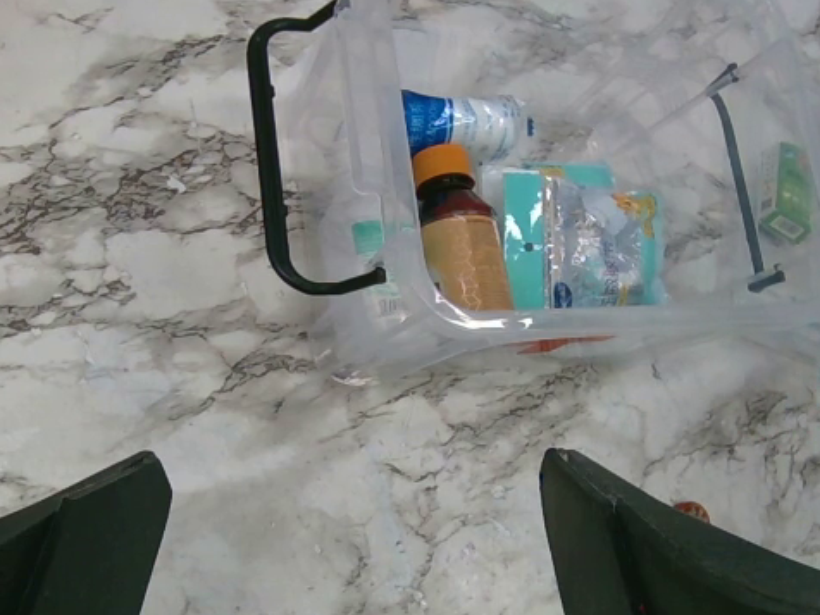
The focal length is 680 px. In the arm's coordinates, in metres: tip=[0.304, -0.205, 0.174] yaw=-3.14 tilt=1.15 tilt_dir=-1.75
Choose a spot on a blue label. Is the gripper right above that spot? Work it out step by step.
Blue label: at (431, 114)
Spot straight below the gripper: (231, 506)
Error right in the image: about 0.080 m
Error up in the image: about 0.186 m
Image right, in the arm's axes = (cos(yaw), sin(yaw)) = (cos(-3.14), sin(-3.14)) = (-1.000, -0.002)
Image up, in the arm's axes = (-sin(yaw), cos(yaw)) = (0.002, -1.000)
Move = error right * image right + error up * image up = 0.080 * (-1.000, -0.002) + 0.186 * (0.002, -1.000) = (-0.080, -0.186) m
Target = tip + move = (0.304, -0.205) + (-0.080, -0.186) = (0.224, -0.391) m
Distance to move = sqrt((-0.080)^2 + (-0.186)^2) = 0.202 m
Lined up (within 0.02 m)? 0.202 >= 0.02, so no
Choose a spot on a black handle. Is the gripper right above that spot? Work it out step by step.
Black handle: at (262, 92)
Spot straight below the gripper: (231, 506)
Error right in the image: about -0.011 m (measured in the arm's xy plane; from this camera angle, the point appears right of the landing spot)
Error up in the image: about 0.144 m
Image right, in the arm's axes = (cos(yaw), sin(yaw)) = (cos(-3.14), sin(-3.14)) = (-1.000, -0.002)
Image up, in the arm's axes = (-sin(yaw), cos(yaw)) = (0.002, -1.000)
Move = error right * image right + error up * image up = -0.011 * (-1.000, -0.002) + 0.144 * (0.002, -1.000) = (0.011, -0.144) m
Target = tip + move = (0.304, -0.205) + (0.011, -0.144) = (0.315, -0.349) m
Distance to move = sqrt(0.011^2 + (-0.144)^2) = 0.144 m
Lined up (within 0.02 m)? 0.144 >= 0.02, so no
